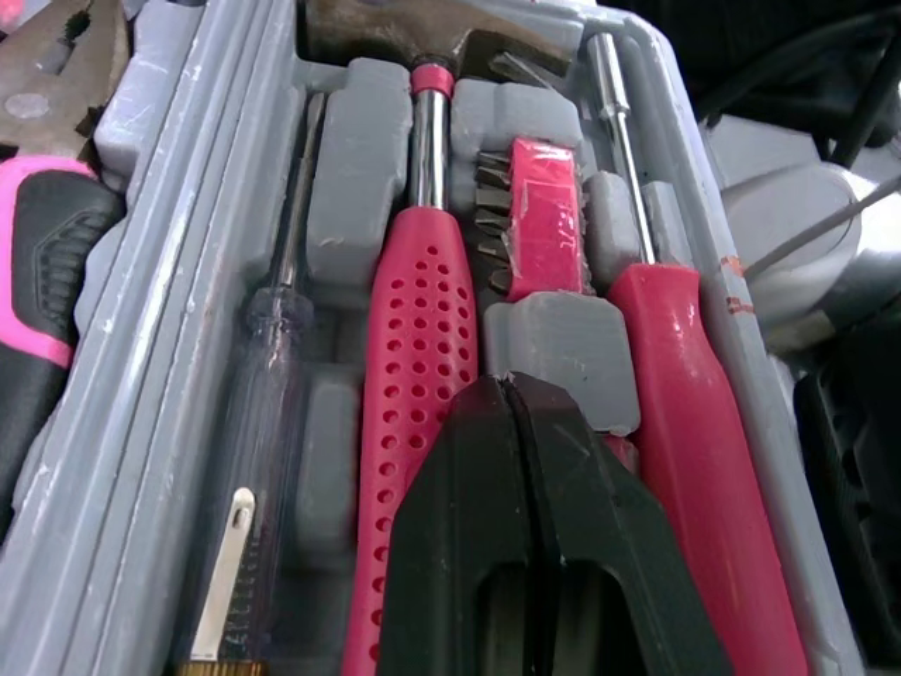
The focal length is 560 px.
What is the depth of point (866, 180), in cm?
23.7
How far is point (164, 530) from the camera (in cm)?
8.1
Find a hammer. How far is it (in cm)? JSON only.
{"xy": [424, 282], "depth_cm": 10.9}
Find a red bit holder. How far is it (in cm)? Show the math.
Location: (542, 211)
Opposite edges: (511, 219), (579, 220)
Apparent size = √((579 − 511)² + (220 − 219)²) = 68 px
Real size ≈ 1.6 cm
Distance from the camera = focal length × real size ÷ apparent size = 560 × 1.6 ÷ 68 = 13.2 cm
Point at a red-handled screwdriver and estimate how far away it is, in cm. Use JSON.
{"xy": [690, 424], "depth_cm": 10.9}
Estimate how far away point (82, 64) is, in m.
0.119
